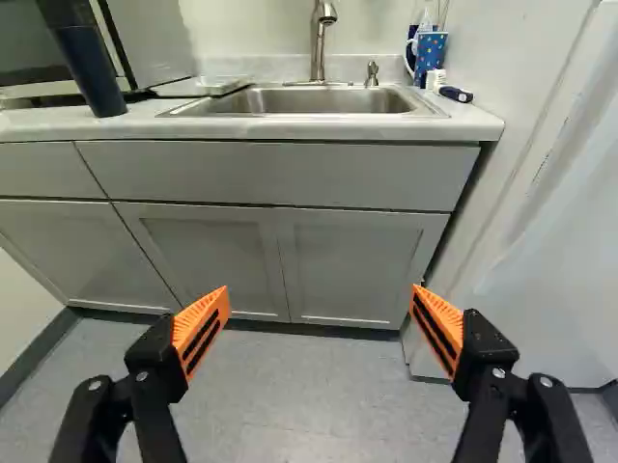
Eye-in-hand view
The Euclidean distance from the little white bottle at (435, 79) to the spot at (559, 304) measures 70.1cm.
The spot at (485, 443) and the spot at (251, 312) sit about 92.8cm from each other.
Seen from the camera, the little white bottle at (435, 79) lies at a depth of 69.2cm.
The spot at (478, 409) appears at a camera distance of 8.9cm.
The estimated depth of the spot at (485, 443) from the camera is 7.9cm.
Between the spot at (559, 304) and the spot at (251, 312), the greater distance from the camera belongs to the spot at (251, 312).
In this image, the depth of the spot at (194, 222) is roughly 64.5cm.
